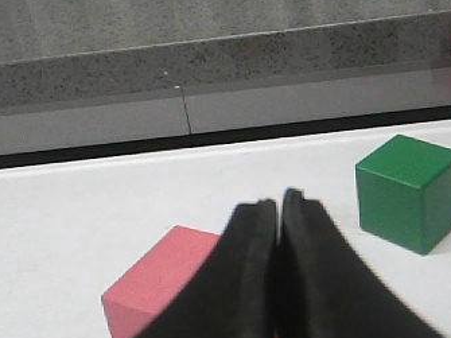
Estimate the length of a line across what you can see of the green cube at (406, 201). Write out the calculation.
Physical size: about 6.6 cm
Endpoints: (394, 242), (424, 142)
Size in the image = sqrt((424 - 394)^2 + (242 - 142)^2) = 104 px
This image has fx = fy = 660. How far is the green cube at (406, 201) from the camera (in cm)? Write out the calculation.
Distance = focal length * physical size / size in the image = 660 * 6.6 / 104 = 41.9 cm
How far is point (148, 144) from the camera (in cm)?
56.9
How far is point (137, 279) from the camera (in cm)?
32.2
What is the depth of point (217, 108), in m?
0.55
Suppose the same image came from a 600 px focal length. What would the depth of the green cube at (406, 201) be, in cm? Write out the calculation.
Distance = focal length * physical size / size in the image = 600 * 6.6 / 104 = 38.1 cm
